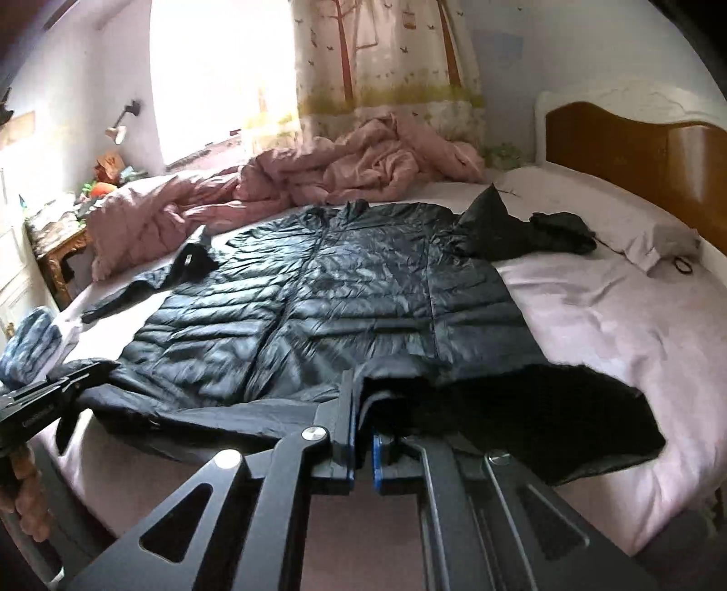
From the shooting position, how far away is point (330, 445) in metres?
0.079

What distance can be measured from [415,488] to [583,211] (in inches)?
28.09

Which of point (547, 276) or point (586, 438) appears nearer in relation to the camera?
point (586, 438)

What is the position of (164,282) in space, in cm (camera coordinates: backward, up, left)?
(-51.0, 5.4, 44.1)

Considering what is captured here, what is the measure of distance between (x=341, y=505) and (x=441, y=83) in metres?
1.386

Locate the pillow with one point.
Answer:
(658, 245)

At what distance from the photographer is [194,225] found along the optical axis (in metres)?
0.741

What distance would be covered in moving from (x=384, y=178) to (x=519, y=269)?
1.756 ft

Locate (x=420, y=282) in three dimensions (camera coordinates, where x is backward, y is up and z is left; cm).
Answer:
(-36.4, 3.3, -7.7)

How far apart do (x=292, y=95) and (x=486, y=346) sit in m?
1.368

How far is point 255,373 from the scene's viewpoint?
0.866 ft

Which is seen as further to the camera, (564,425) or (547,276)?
(547,276)

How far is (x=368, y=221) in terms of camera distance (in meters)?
0.592

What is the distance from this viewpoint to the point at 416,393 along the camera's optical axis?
3.78 inches

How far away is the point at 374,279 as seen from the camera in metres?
0.383

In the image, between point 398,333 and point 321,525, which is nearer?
point 321,525

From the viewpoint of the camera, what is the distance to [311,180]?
32.62 inches

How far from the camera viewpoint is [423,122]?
104.4 cm
